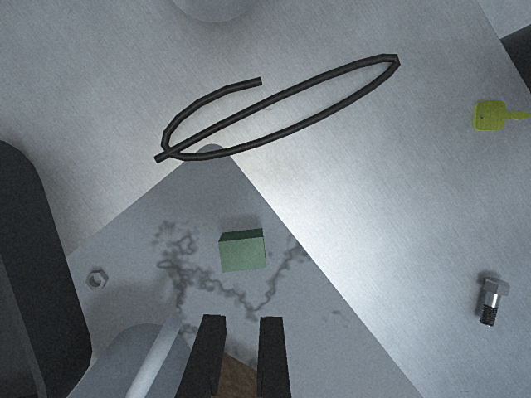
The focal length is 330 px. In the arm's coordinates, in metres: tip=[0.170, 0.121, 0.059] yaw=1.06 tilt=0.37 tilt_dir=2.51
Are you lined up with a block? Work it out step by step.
Block: at (242, 250)
Where the gripper would land: (249, 251)
Error right in the image ≈ -0.005 m
Error up in the image ≈ 0.001 m
Image right, in the arm's axes = (cos(yaw), sin(yaw)) = (cos(1.06), sin(1.06)) = (0.489, 0.872)
Image up, in the arm's axes = (-sin(yaw), cos(yaw)) = (-0.872, 0.489)
Move = error right × image right + error up × image up = -0.005 × (0.489, 0.872) + 0.001 × (-0.872, 0.489) = (-0.003, -0.004) m
New position = tip + move = (0.170, 0.121) + (-0.003, -0.004) = (0.167, 0.117) m
Length of the move = √((-0.003)² + (-0.004)²) = 0.005 m
Lined up (within 0.02 m)? 0.005 < 0.02, so yes
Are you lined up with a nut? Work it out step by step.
Nut: at (93, 283)
Where the gripper would land: (249, 251)
Error right in the image ≈ -0.118 m
Error up in the image ≈ -0.033 m
Image right, in the arm's axes = (cos(yaw), sin(yaw)) = (cos(1.06), sin(1.06)) = (0.489, 0.872)
Image up, in the arm's axes = (-sin(yaw), cos(yaw)) = (-0.872, 0.489)
Move = error right × image right + error up × image up = -0.118 × (0.489, 0.872) + (-0.033) × (-0.872, 0.489) = (-0.029, -0.119) m
New position = tip + move = (0.170, 0.121) + (-0.029, -0.119) = (0.141, 0.002) m
Length of the move = √((-0.029)² + (-0.119)²) = 0.122 m
Lined up (within 0.02 m)? 0.122 ≥ 0.02, so no
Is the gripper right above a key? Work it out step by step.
Key: at (494, 115)
Where the gripper would land: (249, 251)
Error right in the image ≈ 0.176 m
Error up in the image ≈ 0.097 m
Image right, in the arm's axes = (cos(yaw), sin(yaw)) = (cos(1.06), sin(1.06)) = (0.489, 0.872)
Image up, in the arm's axes = (-sin(yaw), cos(yaw)) = (-0.872, 0.489)
Move = error right × image right + error up × image up = 0.176 × (0.489, 0.872) + 0.097 × (-0.872, 0.489) = (0.001, 0.201) m
New position = tip + move = (0.170, 0.121) + (0.001, 0.201) = (0.171, 0.322) m
Length of the move = √(0.001² + 0.201²) = 0.201 m
Lined up (within 0.02 m)? 0.201 ≥ 0.02, so no
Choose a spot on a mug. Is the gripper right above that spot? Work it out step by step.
Mug: at (130, 357)
Where the gripper would land: (249, 251)
Error right in the image ≈ -0.076 m
Error up in the image ≈ -0.067 m
Image right, in the arm's axes = (cos(yaw), sin(yaw)) = (cos(1.06), sin(1.06)) = (0.489, 0.872)
Image up, in the arm's axes = (-sin(yaw), cos(yaw)) = (-0.872, 0.489)
Move = error right × image right + error up × image up = -0.076 × (0.489, 0.872) + (-0.067) × (-0.872, 0.489) = (0.021, -0.099) m
New position = tip + move = (0.170, 0.121) + (0.021, -0.099) = (0.191, 0.022) m
Length of the move = √(0.021² + (-0.099)²) = 0.101 m
Lined up (within 0.02 m)? 0.101 ≥ 0.02, so no
